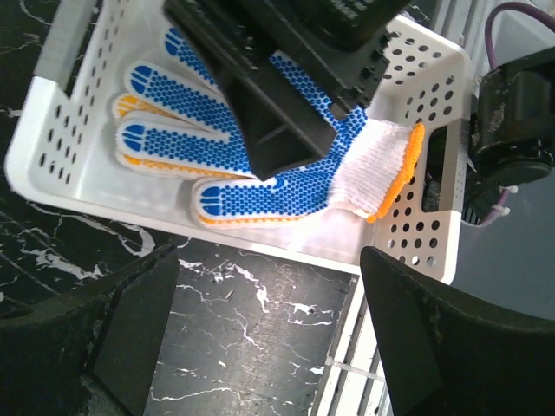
Laterally, the basket located at (62,165) lies away from the gripper tips by 0.133 m to the left.
Measured from the camera, the basket located at (62,165) is 0.216 m away.
